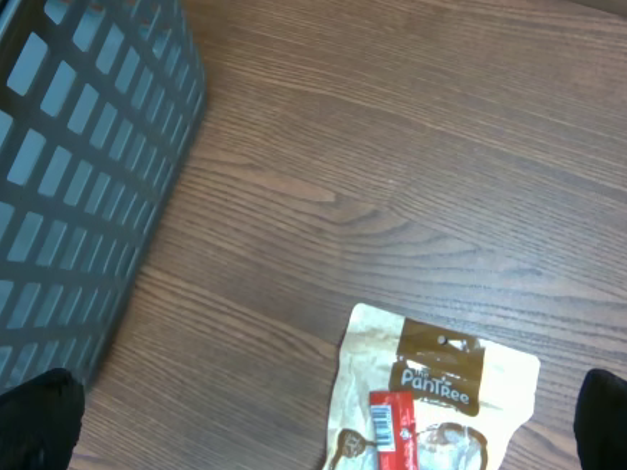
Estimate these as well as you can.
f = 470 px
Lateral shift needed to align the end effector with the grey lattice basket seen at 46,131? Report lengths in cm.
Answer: 13 left
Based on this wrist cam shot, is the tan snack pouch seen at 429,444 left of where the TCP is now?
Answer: No
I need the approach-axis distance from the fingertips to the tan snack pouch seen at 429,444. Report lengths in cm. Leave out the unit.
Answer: 17
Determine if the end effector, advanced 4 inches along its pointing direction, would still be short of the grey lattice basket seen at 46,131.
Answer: Yes
